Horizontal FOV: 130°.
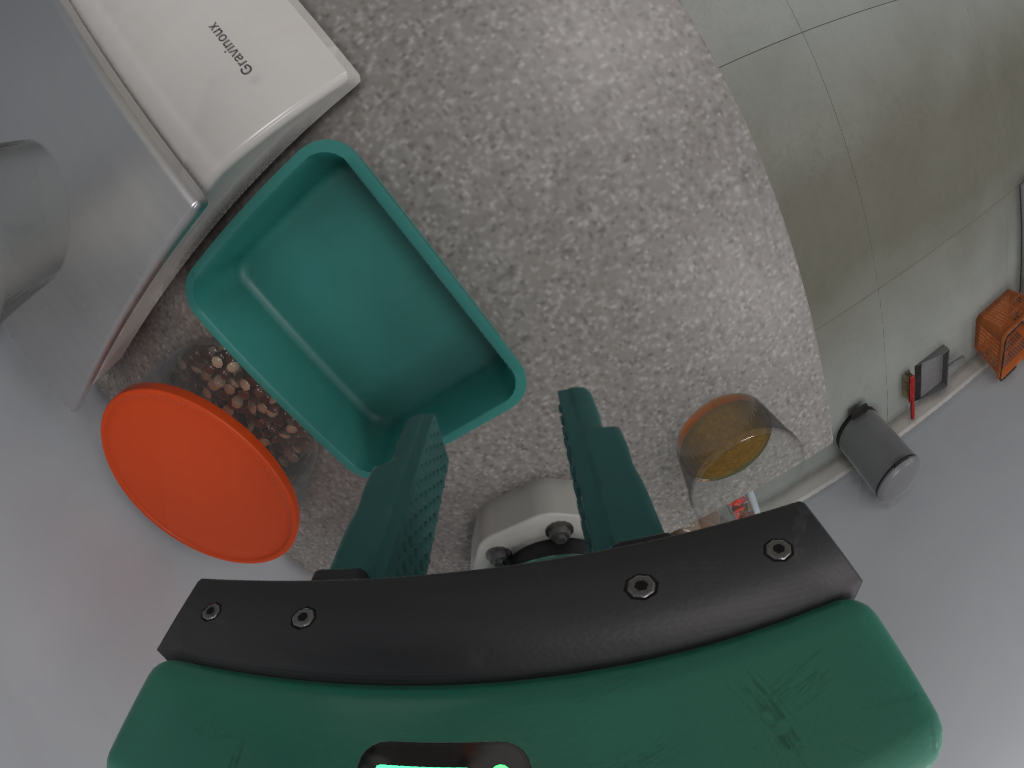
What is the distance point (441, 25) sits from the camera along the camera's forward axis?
0.701 feet

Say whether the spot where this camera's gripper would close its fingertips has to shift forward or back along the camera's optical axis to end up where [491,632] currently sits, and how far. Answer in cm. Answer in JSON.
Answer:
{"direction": "back", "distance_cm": 9.9}

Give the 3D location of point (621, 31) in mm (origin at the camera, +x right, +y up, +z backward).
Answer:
(69, 222, -217)

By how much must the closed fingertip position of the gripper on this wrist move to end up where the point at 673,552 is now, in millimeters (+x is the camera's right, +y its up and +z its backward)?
(27, -10, 93)

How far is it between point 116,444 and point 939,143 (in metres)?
2.21

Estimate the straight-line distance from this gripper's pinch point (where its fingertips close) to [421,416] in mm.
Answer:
27

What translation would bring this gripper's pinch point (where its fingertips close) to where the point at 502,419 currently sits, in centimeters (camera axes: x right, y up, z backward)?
(-0.4, -1.5, -22.2)

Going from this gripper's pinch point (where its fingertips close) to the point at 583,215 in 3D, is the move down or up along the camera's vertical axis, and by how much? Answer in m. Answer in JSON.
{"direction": "up", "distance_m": 0.128}

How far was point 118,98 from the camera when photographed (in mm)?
132

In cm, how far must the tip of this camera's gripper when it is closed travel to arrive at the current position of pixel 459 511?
30.7

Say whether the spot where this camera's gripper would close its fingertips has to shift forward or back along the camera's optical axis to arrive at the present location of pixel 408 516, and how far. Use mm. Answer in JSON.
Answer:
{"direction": "back", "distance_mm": 48}

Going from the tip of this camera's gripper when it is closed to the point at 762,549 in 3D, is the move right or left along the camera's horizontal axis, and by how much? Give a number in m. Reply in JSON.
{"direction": "right", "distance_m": 0.039}

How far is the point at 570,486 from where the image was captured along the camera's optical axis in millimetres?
406

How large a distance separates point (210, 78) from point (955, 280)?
234.7cm

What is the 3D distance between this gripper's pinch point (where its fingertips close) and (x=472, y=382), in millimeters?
184

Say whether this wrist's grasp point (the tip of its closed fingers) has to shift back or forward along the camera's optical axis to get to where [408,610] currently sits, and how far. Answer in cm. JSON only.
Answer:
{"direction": "back", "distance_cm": 9.4}

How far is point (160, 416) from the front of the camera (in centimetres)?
25.4

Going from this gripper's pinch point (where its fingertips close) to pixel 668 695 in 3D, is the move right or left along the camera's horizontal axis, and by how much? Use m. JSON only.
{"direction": "right", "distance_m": 0.020}

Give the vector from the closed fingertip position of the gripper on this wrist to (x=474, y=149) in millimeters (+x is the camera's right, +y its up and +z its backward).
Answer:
(-20, 164, -108)

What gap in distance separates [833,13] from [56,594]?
1948 mm
